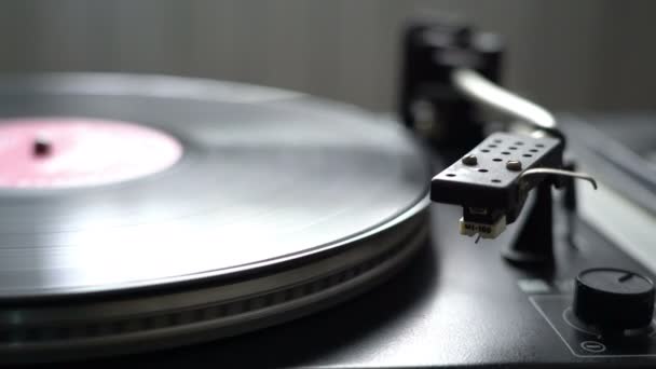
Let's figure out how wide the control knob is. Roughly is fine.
1 inch
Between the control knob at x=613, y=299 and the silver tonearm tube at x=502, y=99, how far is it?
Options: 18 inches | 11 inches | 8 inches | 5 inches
5 inches
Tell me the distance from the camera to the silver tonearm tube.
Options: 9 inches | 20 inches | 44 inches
20 inches
